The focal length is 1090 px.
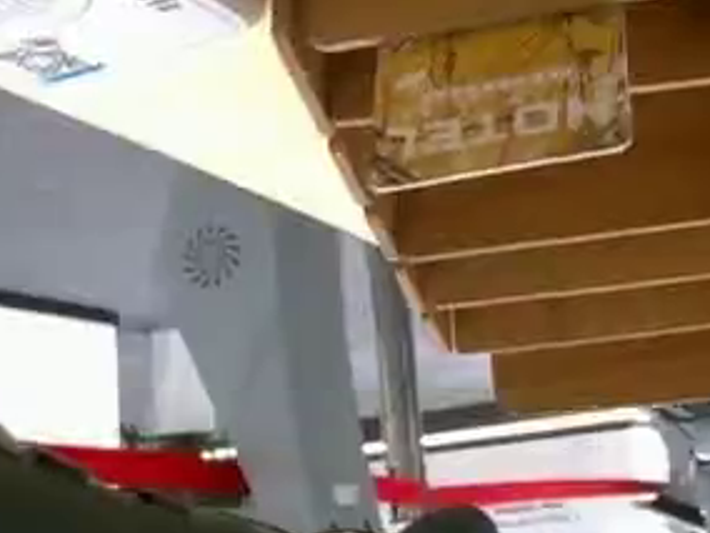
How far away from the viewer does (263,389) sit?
155.2 centimetres

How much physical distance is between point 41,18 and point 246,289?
127.8 cm

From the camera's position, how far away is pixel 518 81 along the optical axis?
22.3 cm

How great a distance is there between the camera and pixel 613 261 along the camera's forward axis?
304 millimetres

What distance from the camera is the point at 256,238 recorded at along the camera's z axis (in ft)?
5.242

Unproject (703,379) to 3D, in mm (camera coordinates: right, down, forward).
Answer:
(113, 37, 338)

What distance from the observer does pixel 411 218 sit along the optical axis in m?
0.305

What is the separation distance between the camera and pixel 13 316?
3921mm

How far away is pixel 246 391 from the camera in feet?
5.131

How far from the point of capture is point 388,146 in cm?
22.6

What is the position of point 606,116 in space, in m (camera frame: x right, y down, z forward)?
(0.049, -0.030, 0.209)

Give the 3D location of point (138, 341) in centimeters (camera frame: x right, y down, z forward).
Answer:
(-80.6, 30.0, 454.5)

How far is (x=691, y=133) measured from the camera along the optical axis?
0.284m
